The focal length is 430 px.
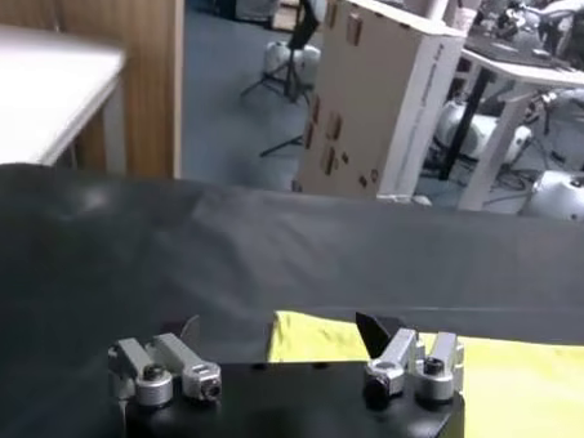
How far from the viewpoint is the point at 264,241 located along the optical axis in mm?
362

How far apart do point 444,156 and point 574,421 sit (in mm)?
2605

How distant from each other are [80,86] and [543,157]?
317.6cm

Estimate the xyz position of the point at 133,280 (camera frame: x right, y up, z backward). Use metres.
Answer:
(-0.115, -0.044, -0.297)

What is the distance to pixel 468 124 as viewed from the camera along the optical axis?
7.403 feet

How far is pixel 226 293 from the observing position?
303 mm

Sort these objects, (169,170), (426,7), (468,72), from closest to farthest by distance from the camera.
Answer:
(169,170), (426,7), (468,72)

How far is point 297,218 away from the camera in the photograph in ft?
1.310

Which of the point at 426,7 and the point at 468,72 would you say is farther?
the point at 468,72

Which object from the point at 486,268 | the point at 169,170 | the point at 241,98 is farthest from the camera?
the point at 241,98

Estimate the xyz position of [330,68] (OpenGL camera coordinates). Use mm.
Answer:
(130, 518, -1476)

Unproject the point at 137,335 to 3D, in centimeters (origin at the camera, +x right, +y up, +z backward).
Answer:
(-9.8, -7.3, -25.9)

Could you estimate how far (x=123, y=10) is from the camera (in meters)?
0.845

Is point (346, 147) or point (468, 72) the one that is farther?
point (468, 72)

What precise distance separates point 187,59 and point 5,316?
3.850m

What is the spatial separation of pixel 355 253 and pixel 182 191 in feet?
0.566

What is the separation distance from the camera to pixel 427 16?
1637 mm

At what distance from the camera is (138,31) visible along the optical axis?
0.835 meters

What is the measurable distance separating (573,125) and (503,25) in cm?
197.8

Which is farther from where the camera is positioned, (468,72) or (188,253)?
(468,72)

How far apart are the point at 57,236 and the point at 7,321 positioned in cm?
8.7

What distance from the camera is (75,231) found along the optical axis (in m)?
0.329

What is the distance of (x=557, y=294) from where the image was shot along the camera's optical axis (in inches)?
14.76
